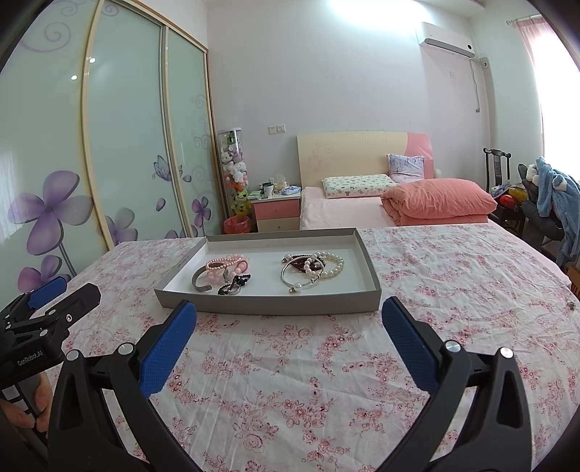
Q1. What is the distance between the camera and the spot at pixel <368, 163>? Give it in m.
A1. 2.11m.

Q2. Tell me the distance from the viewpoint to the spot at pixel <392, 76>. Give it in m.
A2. 1.77m.

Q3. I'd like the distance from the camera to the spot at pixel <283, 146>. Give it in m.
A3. 2.20m.

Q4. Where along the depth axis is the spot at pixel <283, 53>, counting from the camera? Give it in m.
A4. 1.79m.

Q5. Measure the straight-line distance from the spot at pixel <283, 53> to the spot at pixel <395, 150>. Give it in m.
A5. 1.58m.

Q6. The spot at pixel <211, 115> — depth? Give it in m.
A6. 2.06m.

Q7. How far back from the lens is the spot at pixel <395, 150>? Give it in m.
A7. 2.03m.

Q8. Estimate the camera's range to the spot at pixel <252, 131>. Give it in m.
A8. 2.16m.

